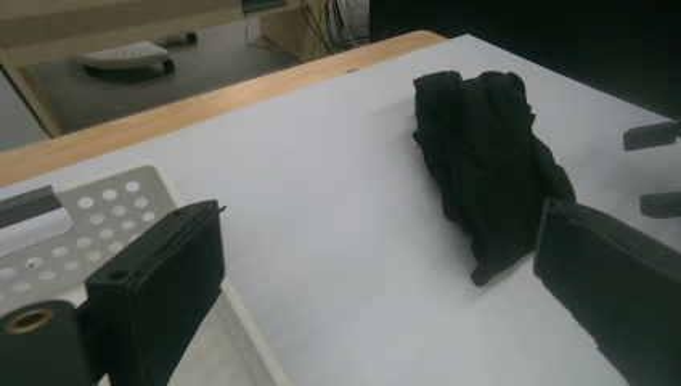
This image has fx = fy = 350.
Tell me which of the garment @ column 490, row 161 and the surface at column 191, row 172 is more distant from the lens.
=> The surface at column 191, row 172
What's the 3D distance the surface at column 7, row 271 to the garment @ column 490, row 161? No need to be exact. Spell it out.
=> Thirty-four centimetres
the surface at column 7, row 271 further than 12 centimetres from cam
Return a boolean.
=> True
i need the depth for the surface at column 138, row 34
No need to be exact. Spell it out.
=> One hundred twenty-one centimetres
